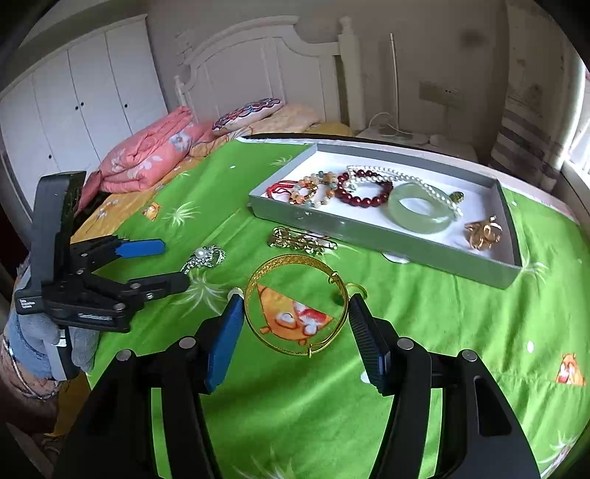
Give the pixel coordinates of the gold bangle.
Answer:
(297, 303)

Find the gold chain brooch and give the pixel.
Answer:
(301, 241)

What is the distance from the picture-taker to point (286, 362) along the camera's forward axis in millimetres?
143

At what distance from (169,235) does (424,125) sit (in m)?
1.042

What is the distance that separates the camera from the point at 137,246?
20.9 centimetres

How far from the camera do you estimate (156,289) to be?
150 millimetres

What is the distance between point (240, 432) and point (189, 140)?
130.7 cm

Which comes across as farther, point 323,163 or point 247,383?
point 323,163

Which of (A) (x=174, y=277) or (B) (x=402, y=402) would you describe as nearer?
(B) (x=402, y=402)

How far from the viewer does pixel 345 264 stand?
0.652ft

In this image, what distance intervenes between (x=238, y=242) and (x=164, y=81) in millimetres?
2287

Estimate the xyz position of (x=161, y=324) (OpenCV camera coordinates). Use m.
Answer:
(-0.128, 0.077, 0.177)

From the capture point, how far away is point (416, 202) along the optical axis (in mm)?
243

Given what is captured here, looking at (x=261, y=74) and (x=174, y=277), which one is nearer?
(x=174, y=277)

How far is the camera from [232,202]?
309mm

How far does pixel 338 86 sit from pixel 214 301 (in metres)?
1.085

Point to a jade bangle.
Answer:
[418,212]

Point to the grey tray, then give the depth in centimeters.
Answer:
[387, 243], 18.8 centimeters

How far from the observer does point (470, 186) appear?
0.242m

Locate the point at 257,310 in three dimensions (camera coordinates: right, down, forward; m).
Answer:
(-0.032, 0.055, 0.178)

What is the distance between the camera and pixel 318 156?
1.125 ft
